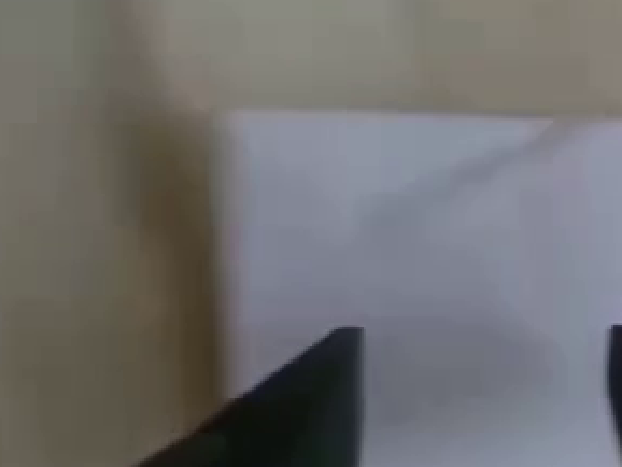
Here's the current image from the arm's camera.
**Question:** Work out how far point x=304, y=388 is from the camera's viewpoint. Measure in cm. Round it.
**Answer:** 8 cm

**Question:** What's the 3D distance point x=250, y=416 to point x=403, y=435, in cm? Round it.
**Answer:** 6 cm

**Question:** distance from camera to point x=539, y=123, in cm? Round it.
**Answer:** 12 cm

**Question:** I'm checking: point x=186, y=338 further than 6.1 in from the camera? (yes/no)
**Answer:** no

